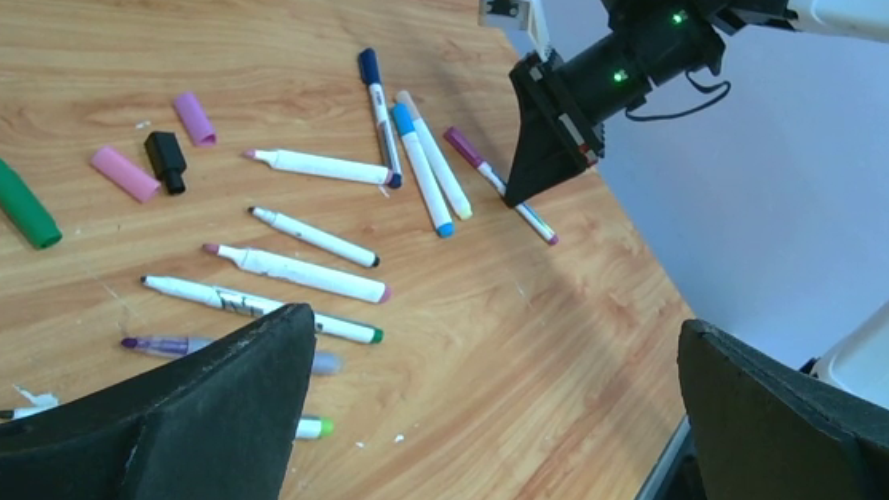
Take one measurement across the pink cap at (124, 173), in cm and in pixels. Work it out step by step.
True size ≈ 3.3 cm
Opposite edges: (96, 152), (153, 195)
Apparent size = √((153 − 96)² + (195 − 152)²) = 71 px
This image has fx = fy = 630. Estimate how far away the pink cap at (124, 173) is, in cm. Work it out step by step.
Depth = focal length × true size ÷ apparent size = 630 × 3.3 ÷ 71 = 29.3 cm
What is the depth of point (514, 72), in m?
0.494
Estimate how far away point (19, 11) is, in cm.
31.5
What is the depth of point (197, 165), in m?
0.343
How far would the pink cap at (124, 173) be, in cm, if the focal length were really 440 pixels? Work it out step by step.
Depth = focal length × true size ÷ apparent size = 440 × 3.3 ÷ 71 = 20.5 cm
